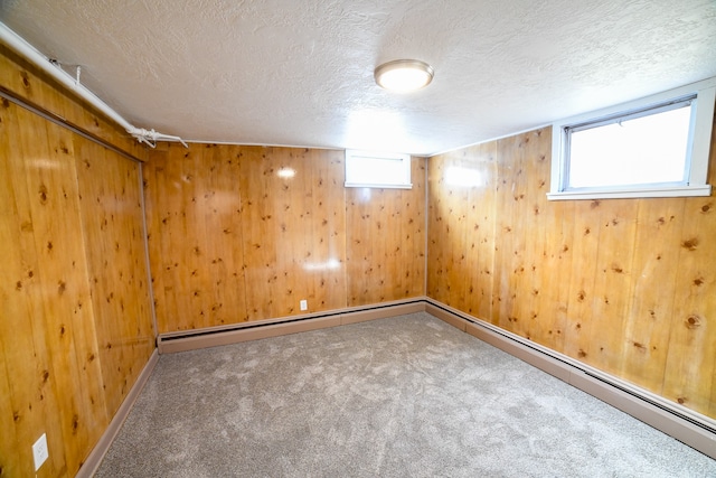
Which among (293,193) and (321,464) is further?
(293,193)

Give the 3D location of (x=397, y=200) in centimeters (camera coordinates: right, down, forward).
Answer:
(58, -55, 398)

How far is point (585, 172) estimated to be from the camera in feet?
7.67

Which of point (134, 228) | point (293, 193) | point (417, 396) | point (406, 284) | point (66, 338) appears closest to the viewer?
point (66, 338)

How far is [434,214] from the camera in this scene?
13.2ft

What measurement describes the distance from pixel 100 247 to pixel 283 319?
2011 mm

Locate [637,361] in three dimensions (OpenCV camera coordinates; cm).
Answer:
(204, 89, 200)

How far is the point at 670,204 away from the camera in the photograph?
1.82 m

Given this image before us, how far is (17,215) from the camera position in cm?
120

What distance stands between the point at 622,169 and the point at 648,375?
1.51 metres

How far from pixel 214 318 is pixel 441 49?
3349 millimetres

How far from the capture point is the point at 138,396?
2258 millimetres

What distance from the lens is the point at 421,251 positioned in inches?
166

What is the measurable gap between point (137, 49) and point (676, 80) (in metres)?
3.00

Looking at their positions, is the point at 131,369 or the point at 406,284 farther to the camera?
the point at 406,284

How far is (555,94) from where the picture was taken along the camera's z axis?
187 centimetres

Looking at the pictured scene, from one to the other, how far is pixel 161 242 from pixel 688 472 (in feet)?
14.6

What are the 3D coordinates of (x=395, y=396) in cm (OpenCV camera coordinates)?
(30, 128, 221)

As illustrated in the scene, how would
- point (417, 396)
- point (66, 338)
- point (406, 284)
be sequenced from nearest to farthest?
point (66, 338) < point (417, 396) < point (406, 284)

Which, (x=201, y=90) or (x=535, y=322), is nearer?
(x=201, y=90)

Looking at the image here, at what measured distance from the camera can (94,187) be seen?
1.88 meters

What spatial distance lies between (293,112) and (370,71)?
88 centimetres

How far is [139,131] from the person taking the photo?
2.31 m
